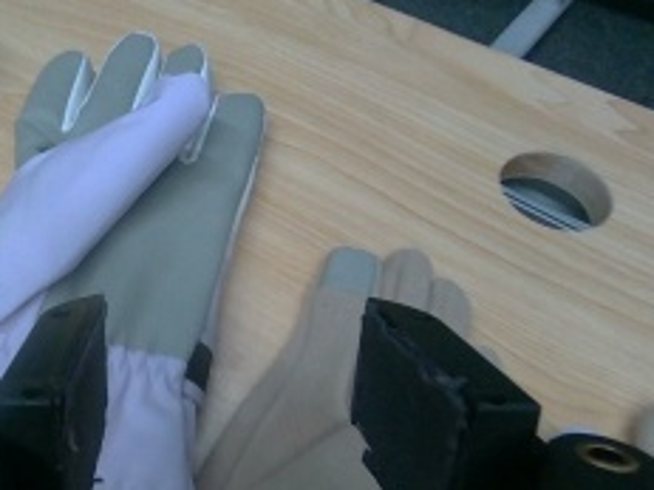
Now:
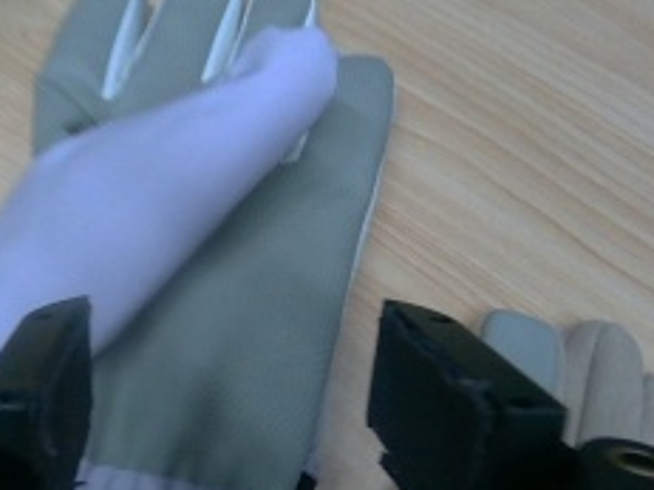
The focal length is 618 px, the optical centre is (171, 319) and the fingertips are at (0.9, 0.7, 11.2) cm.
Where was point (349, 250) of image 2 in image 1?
[231, 216]
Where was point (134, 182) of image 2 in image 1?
[80, 172]
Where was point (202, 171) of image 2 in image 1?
[123, 162]
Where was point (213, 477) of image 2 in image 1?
[140, 343]
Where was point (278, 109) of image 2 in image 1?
[171, 121]
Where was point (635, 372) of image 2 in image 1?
[426, 276]
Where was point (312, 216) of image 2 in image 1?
[203, 195]
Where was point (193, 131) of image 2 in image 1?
[117, 138]
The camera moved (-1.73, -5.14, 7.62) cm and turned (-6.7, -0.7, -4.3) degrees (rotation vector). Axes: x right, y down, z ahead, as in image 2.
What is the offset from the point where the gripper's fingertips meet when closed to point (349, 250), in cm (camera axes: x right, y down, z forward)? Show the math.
Same point in image 1: (231, 216)
Lens distortion: small
Corrected for the turn = (231, 216) rotated by (6.7, 0.7, 4.3) degrees = (251, 145)
Shift in y = 145 − 250 = -105 px
Pixels from centre = 145 − 319 = -174 px
Depth = (focal length × move down − pixels from centre × move ahead) ÷ shift = (618 × (-5.14) − (-174) × 7.62) ÷ (-105) = (-3176.52 − (-1325.88)) ÷ (-105) = -1850.64 ÷ (-105) = 17.6 cm
Right of the camera = (x − centre x) × depth ÷ focal length = (349 − 171) × 17.6 ÷ 618 = 5.1 cm
Down from the camera = (y − centre y) × depth ÷ focal length = (250 − 319) × 17.6 ÷ 618 = -2.0 cm
From the fingertips = (right, down, depth) − fingertips = (5.1, -2.0, 17.6) − (0.9, 0.7, 11.2) = (4.2, -2.7, 6.4) cm
Would the fingertips close on that exact spot? no
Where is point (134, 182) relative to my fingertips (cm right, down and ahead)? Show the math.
Same point in image 1: (80, 172)
Lens distortion: small
Corrected for the turn = (80, 172) rotated by (6.7, 0.7, 4.3) degrees = (99, 87)
Shift in y = 87 − 182 = -95 px
Pixels from centre = 87 − 319 = -232 px
Depth = (focal length × move down − pixels from centre × move ahead) ÷ shift = (618 × (-5.14) − (-232) × 7.62) ÷ (-95) = (-3176.52 − (-1767.84)) ÷ (-95) = -1408.68 ÷ (-95) = 14.8 cm
Right of the camera = (x − centre x) × depth ÷ focal length = (134 − 171) × 14.8 ÷ 618 = -0.9 cm
Down from the camera = (y − centre y) × depth ÷ focal length = (182 − 319) × 14.8 ÷ 618 = -3.3 cm
From the fingertips = (right, down, depth) − fingertips = (-0.9, -3.3, 14.8) − (0.9, 0.7, 11.2) = (-1.8, -4.0, 3.6) cm
Would the fingertips close on that exact spot? no
